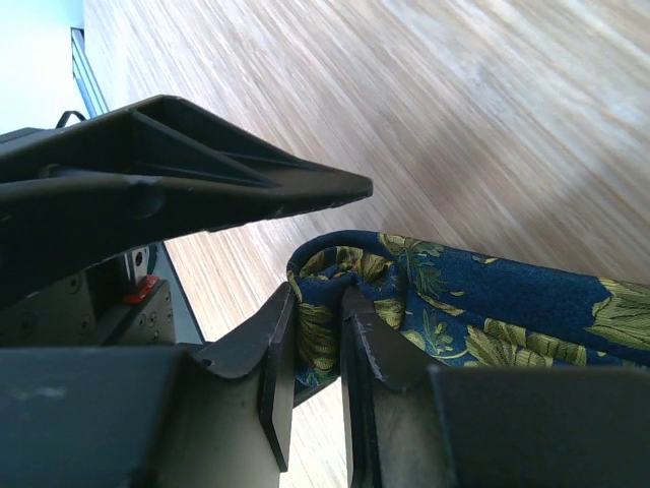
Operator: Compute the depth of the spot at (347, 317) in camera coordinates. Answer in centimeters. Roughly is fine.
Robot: Somewhere near 12 centimeters.
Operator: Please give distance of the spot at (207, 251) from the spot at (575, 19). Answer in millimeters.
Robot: My estimate is 281 millimeters.
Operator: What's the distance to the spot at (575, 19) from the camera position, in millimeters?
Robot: Depth: 99 millimeters.
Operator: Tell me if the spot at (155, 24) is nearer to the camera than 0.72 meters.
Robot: yes
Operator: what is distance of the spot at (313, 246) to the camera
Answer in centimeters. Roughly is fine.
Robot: Looks like 15 centimeters.
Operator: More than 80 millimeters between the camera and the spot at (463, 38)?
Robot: yes
